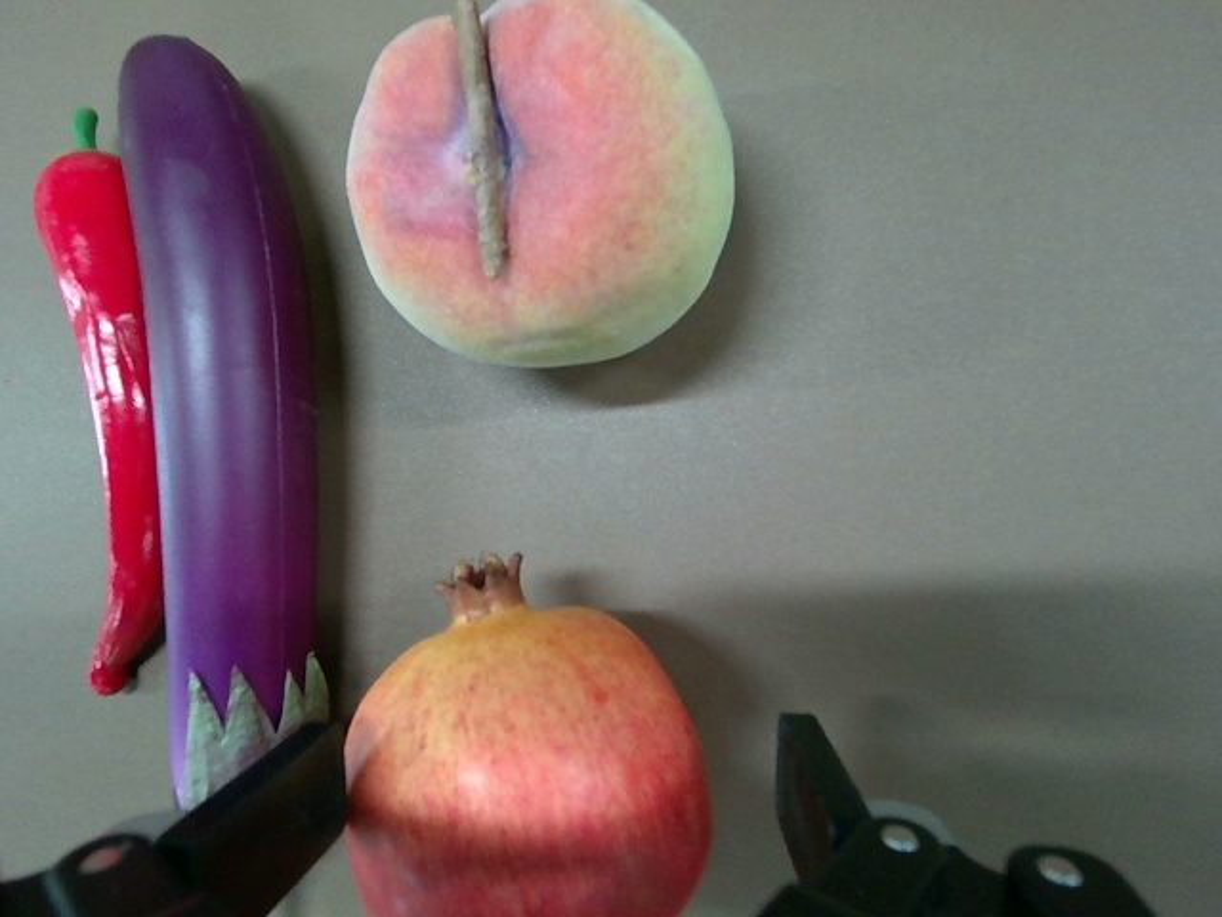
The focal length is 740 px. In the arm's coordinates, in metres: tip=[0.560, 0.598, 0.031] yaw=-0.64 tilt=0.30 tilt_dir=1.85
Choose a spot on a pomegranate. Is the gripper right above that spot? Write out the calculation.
Pomegranate: at (531, 763)
Where the gripper would land: (567, 730)
Error right in the image ~ 0.004 m
Error up in the image ~ 0.003 m
Image right, in the arm's axes = (cos(yaw), sin(yaw)) = (cos(-0.64), sin(-0.64)) = (0.802, -0.597)
Image up, in the arm's axes = (-sin(yaw), cos(yaw)) = (0.597, 0.802)
Move = error right * image right + error up * image up = 0.004 * (0.802, -0.597) + 0.003 * (0.597, 0.802) = (0.005, 0.000) m
Goal = tip + move = (0.560, 0.598) + (0.005, 0.000) = (0.565, 0.598) m
Distance to move = sqrt(0.005**2 + 0.000**2) = 0.005 m
Lined up (within 0.02 m)? 0.005 < 0.02, so yes
